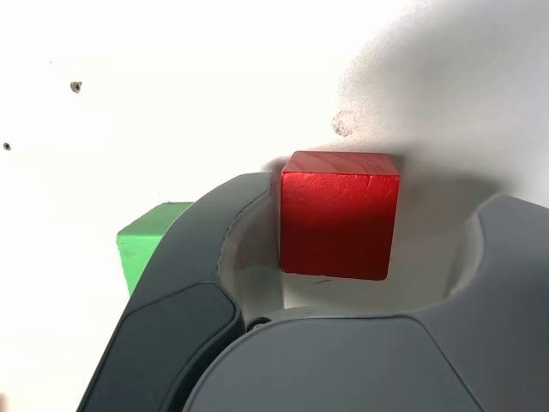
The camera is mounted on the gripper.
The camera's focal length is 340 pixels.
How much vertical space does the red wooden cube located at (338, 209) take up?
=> It stands 40 mm high.
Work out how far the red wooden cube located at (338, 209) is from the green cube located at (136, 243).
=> The distance is about 82 mm.
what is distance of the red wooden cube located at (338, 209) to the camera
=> Roughly 117 mm from the viewpoint.
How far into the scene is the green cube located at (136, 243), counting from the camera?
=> The depth is 136 mm.
